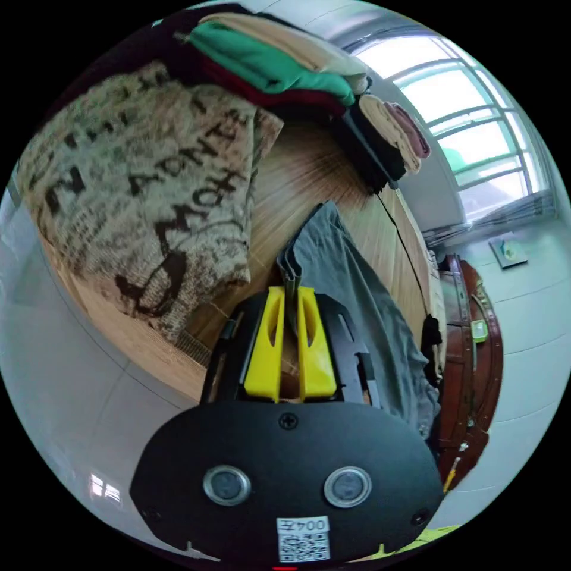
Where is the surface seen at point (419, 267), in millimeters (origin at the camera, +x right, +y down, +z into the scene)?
(795, -145, 826)

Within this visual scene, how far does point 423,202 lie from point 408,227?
1.39m

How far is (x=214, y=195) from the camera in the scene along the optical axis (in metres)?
0.12

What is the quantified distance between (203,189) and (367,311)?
32.1cm

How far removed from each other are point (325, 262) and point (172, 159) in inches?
9.46

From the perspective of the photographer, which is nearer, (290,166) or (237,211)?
(237,211)

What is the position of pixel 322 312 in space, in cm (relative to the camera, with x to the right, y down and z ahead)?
(2.1, 1.2, 9.8)

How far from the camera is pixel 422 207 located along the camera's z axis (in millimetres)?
1590

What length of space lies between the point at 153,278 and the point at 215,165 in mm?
132

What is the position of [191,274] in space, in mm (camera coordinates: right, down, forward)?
(-57, -10, 90)

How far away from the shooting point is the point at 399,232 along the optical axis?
2.084ft

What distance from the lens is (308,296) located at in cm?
11.2

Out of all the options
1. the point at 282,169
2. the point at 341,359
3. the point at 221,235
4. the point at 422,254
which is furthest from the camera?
the point at 422,254

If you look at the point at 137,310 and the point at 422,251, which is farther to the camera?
the point at 422,251

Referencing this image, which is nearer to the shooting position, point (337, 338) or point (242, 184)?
point (337, 338)

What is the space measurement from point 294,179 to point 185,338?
0.28m

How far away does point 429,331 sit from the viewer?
65.8 centimetres

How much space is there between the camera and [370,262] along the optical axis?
0.36m

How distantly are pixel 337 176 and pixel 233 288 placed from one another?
398 millimetres

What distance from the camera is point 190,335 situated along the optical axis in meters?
0.13

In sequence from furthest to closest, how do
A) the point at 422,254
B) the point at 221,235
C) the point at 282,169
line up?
the point at 422,254
the point at 282,169
the point at 221,235

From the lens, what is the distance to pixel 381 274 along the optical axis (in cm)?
39.2

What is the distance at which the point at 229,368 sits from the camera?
67 mm
